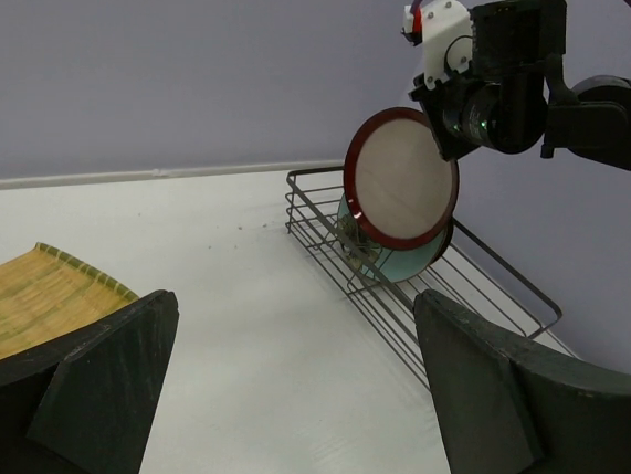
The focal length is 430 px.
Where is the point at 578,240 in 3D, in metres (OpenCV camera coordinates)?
(0.473, 0.006, 0.774)

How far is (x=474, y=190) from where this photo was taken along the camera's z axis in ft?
3.006

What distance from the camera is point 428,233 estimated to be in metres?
0.616

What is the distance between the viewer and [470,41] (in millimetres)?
426

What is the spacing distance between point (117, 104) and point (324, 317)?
0.452 metres

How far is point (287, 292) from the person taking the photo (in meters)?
0.635

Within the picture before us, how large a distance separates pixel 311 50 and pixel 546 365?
2.648 ft

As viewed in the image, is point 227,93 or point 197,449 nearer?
point 197,449

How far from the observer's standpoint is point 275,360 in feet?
1.758

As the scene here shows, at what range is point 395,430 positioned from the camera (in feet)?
1.687

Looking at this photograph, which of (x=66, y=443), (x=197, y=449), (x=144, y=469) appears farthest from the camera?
(x=197, y=449)

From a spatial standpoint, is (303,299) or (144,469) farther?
(303,299)

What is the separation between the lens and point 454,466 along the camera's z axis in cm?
11.2

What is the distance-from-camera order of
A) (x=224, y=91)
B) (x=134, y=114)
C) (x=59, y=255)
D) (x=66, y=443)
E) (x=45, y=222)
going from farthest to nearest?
(x=224, y=91), (x=134, y=114), (x=45, y=222), (x=59, y=255), (x=66, y=443)

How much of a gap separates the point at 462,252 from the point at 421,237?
0.366 metres

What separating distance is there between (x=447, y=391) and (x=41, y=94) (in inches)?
26.61

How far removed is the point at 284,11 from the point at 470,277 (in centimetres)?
57.8

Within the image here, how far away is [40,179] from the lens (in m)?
0.650

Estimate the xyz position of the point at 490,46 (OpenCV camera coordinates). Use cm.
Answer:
(14.3, -15.6, 35.7)

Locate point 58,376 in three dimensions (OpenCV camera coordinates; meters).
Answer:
(-0.049, 0.026, 0.080)

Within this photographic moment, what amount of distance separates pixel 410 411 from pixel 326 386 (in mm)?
114

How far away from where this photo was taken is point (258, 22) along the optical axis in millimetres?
706

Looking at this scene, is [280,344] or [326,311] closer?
[280,344]
